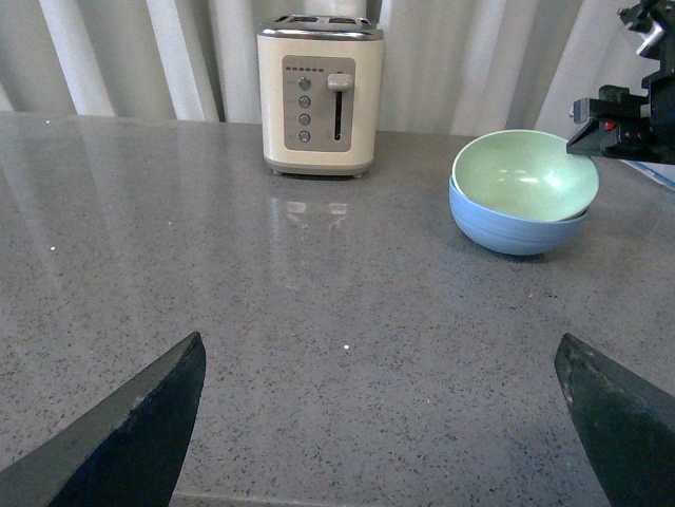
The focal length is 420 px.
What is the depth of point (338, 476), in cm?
22.2
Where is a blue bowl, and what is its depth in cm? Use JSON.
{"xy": [502, 232], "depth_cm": 37.3}
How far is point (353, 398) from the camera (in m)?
0.265
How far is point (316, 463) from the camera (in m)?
0.229
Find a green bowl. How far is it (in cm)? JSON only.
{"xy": [519, 173], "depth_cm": 45.1}
